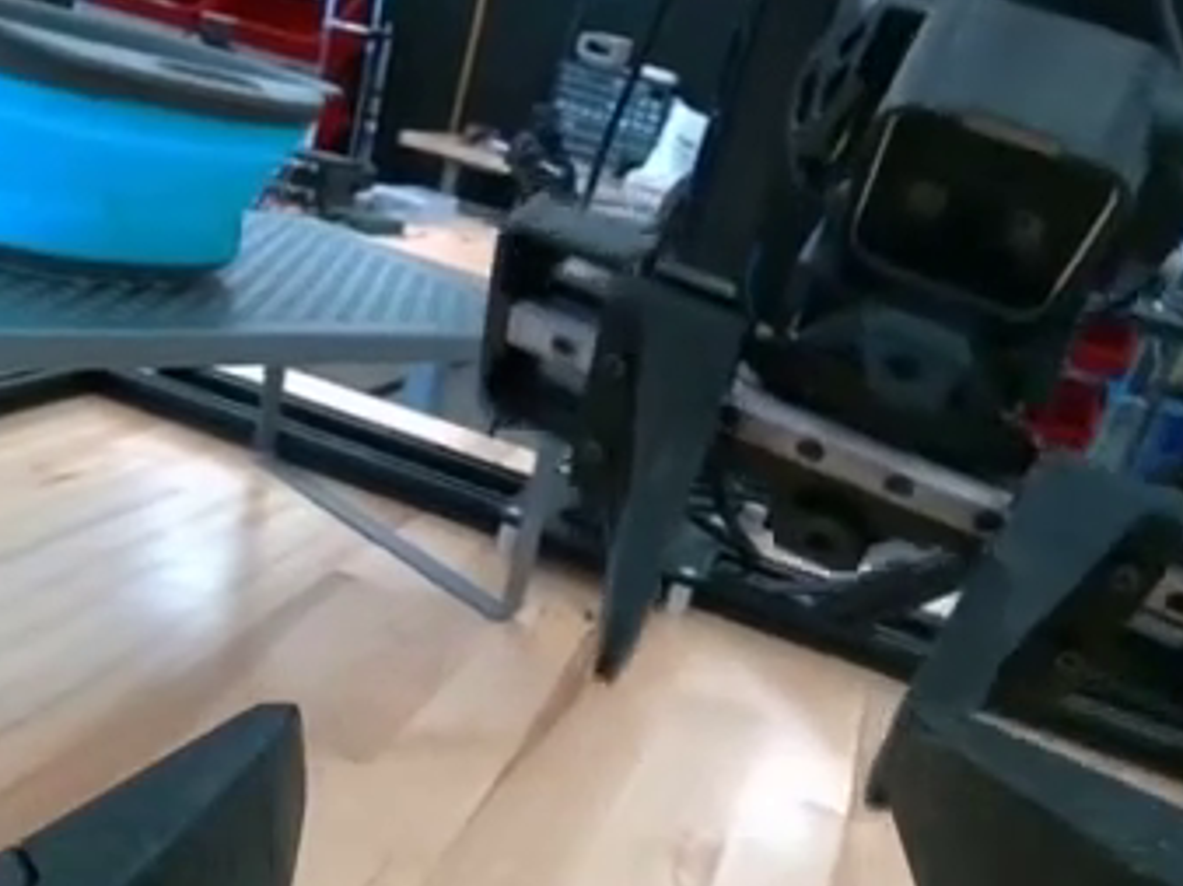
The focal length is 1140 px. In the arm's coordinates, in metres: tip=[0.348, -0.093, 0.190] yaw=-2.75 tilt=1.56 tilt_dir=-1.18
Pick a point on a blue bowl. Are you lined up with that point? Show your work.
Blue bowl: at (78, 138)
Going straight down, the gripper lands: below the picture
Error right in the picture ~ -0.157 m
Error up in the picture ~ 0.287 m
Picture right, in the arm's axes = (cos(yaw), sin(yaw)) = (cos(-2.75), sin(-2.75)) = (-0.924, -0.382)
Picture up, in the arm's axes = (-sin(yaw), cos(yaw)) = (0.382, -0.924)
Move = error right * picture right + error up * picture up = -0.157 * (-0.924, -0.382) + 0.287 * (0.382, -0.924) = (0.255, -0.205) m
Target = tip + move = (0.348, -0.093) + (0.255, -0.205) = (0.603, -0.298) m
Distance to move = sqrt(0.255**2 + (-0.205)**2) = 0.327 m
Lined up (within 0.02 m)? 0.327 >= 0.02, so no
